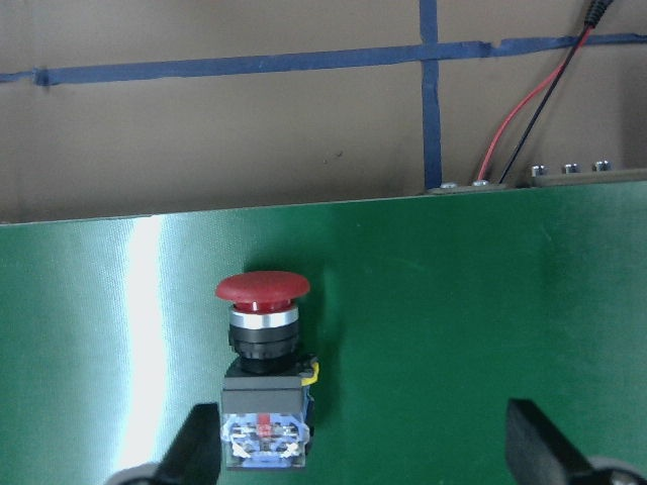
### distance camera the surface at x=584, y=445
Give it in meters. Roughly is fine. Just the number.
0.21

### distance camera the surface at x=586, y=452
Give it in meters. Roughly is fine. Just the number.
0.21

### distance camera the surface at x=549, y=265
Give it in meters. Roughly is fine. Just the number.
0.21

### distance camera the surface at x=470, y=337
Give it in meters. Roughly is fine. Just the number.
0.21

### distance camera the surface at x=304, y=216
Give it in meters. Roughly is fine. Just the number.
0.22

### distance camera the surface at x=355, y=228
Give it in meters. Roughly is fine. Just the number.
0.21

